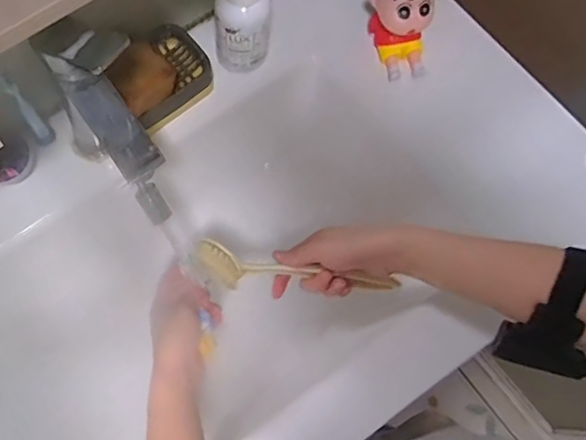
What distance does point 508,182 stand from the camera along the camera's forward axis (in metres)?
0.680

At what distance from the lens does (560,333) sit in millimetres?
489

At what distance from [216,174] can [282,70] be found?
0.163 meters

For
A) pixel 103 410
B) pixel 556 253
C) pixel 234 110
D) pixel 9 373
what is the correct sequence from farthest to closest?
1. pixel 234 110
2. pixel 103 410
3. pixel 9 373
4. pixel 556 253

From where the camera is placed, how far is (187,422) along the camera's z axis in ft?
1.468

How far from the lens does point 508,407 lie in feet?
4.353

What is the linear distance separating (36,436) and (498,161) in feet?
2.037

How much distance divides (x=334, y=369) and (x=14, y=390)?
1.185 feet

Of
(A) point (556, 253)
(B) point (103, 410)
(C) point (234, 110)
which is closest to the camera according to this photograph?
(A) point (556, 253)

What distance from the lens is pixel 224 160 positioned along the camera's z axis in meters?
0.742

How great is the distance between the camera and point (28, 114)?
535 mm

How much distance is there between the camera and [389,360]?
59.6 cm

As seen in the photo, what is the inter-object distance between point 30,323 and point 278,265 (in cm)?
30.3

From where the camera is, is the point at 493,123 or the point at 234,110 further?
the point at 234,110

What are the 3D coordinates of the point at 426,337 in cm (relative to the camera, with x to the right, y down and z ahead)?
(13.8, 12.6, 59.0)

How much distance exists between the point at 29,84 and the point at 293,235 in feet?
1.183

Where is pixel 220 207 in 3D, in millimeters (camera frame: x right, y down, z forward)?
(-104, -17, 745)

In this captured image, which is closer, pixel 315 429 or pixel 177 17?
pixel 315 429

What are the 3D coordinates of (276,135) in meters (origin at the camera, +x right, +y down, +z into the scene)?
(-0.027, -0.118, 0.760)

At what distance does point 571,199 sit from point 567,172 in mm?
31

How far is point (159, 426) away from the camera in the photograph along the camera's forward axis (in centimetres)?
43.6

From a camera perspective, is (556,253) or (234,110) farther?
(234,110)

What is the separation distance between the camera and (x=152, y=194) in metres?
0.501
